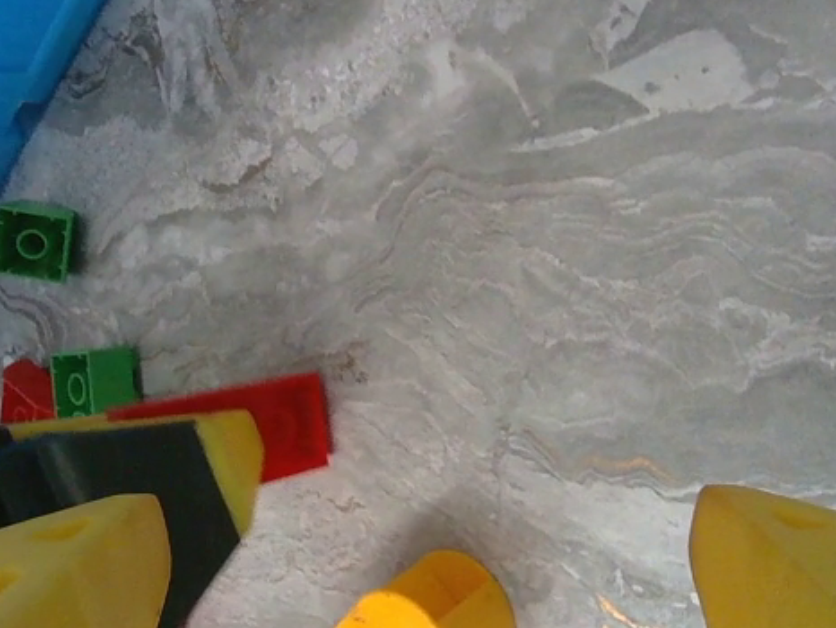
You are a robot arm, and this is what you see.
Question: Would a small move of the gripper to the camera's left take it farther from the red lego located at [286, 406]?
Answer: No.

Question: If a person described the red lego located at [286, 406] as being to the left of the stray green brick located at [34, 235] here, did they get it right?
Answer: No.

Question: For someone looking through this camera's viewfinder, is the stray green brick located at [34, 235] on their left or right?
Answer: Left.

